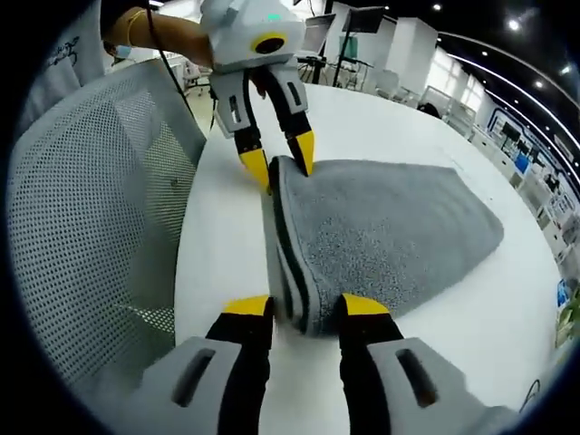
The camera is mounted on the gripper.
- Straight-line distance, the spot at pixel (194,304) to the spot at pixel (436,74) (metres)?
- 6.188m
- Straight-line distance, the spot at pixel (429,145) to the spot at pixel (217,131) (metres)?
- 0.499m
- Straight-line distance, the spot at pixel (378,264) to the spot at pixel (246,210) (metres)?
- 0.126m
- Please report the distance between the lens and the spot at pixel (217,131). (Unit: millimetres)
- 280mm
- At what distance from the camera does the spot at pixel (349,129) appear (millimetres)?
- 347mm
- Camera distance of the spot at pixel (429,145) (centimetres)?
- 40.5cm
